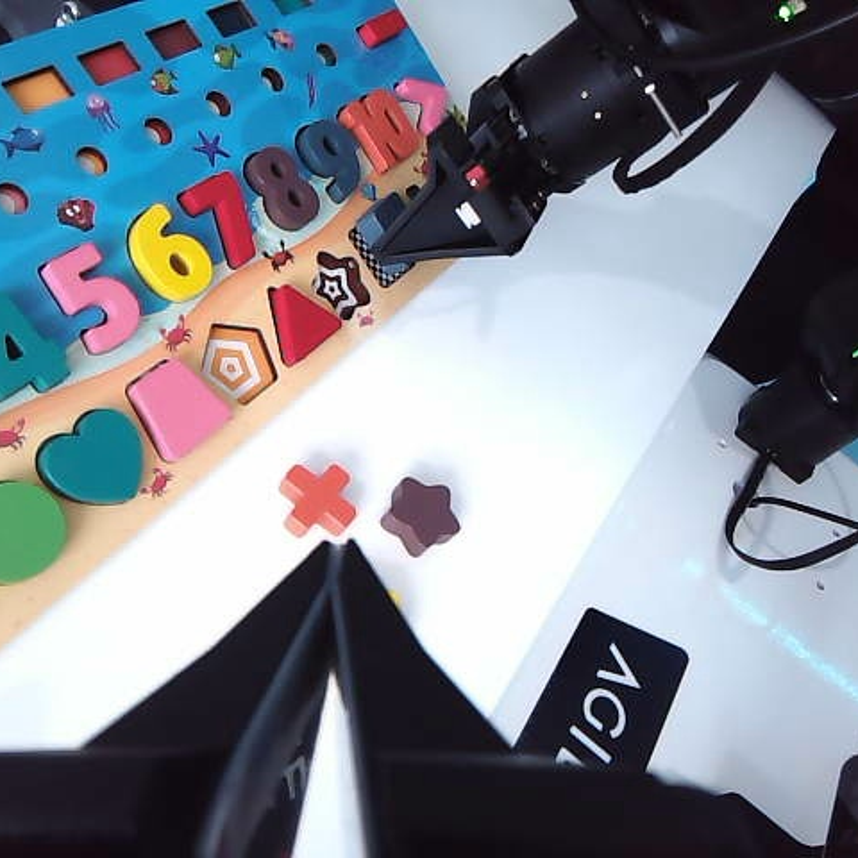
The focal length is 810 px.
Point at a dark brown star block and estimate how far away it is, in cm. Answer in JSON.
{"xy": [420, 515], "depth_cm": 40.6}
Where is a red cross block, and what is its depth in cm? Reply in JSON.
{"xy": [317, 499], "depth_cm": 38.9}
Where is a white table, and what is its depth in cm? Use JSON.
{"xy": [546, 412], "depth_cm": 50.0}
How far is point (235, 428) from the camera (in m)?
0.386
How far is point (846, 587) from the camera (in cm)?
62.5
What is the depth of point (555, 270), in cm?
56.6
